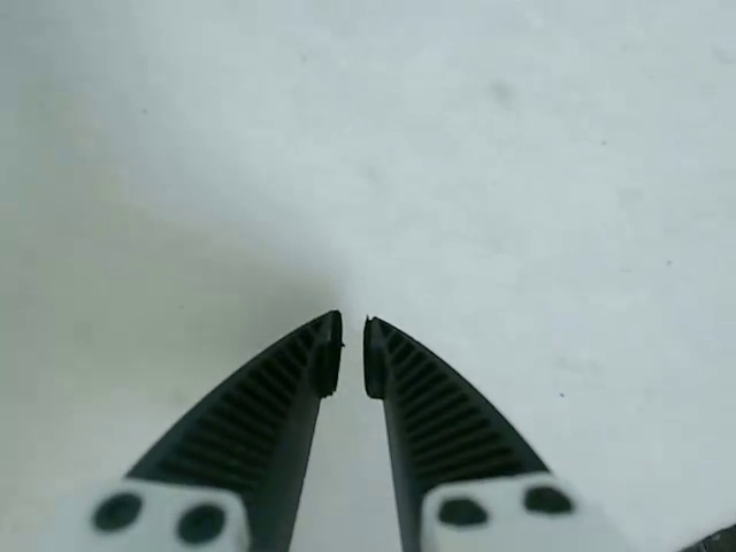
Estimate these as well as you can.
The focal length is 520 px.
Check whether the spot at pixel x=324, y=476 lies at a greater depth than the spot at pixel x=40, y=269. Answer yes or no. yes
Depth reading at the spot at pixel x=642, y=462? 17 cm
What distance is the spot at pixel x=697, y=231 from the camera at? 14 cm
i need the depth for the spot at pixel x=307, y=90 12 cm
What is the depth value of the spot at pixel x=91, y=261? 14 cm
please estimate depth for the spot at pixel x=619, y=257 14 cm
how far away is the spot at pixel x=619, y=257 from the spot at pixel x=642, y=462 7 cm
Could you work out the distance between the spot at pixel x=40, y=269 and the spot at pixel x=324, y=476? 10 cm
